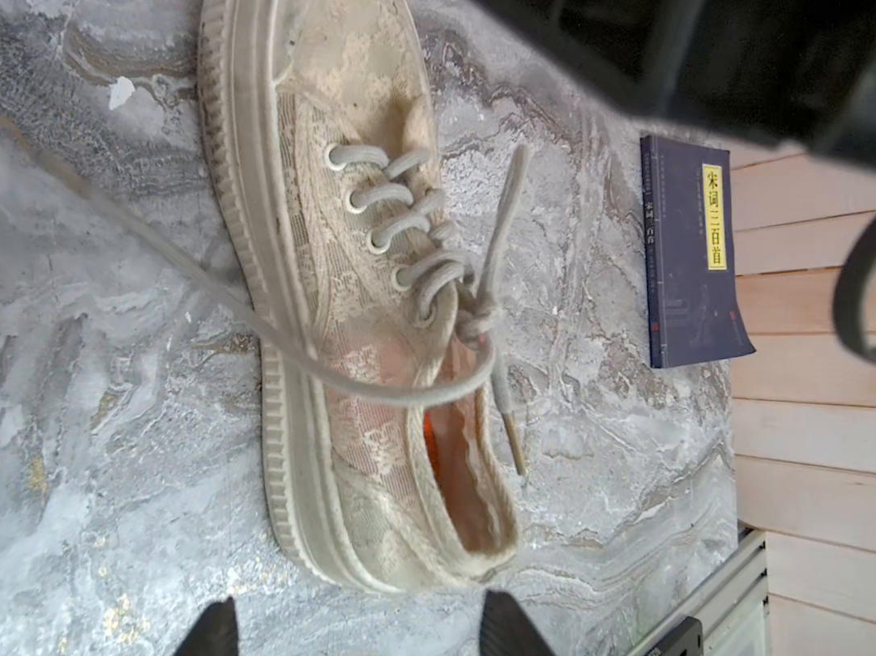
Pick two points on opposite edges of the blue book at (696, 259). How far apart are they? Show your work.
True size ≈ 17.8 cm
Opposite edges: (691, 144), (702, 361)
Size in pixels = √((702 - 691)² + (361 - 144)²) = 217 px
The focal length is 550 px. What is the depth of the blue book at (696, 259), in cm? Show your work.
Depth = focal length × true size / size in pixels = 550 × 17.8 / 217 = 45.1 cm
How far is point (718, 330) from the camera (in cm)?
48.6
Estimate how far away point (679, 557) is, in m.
0.475
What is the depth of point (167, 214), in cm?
20.3
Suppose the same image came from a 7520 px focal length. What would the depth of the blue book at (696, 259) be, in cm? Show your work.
Depth = focal length × true size / size in pixels = 7520 × 17.8 / 217 = 616.8 cm
